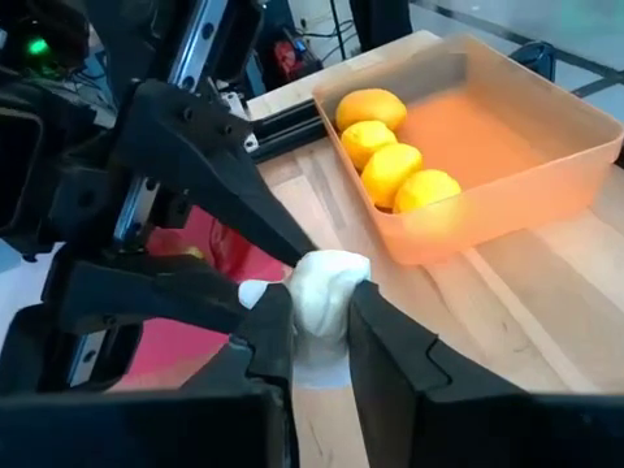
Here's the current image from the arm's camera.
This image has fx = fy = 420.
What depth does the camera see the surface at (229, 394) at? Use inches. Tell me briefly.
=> 1.4 inches, roughly.
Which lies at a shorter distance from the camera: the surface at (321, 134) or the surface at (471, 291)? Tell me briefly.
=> The surface at (471, 291) is closer.
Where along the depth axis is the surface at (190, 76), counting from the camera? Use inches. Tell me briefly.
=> The surface at (190, 76) sits about 6.0 inches away.
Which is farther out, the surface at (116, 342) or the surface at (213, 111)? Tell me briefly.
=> The surface at (116, 342) sits farther back.
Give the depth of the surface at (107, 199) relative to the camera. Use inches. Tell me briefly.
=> It's 6.0 inches away.
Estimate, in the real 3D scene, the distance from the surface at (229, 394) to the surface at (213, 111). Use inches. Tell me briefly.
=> My estimate is 5.2 inches.
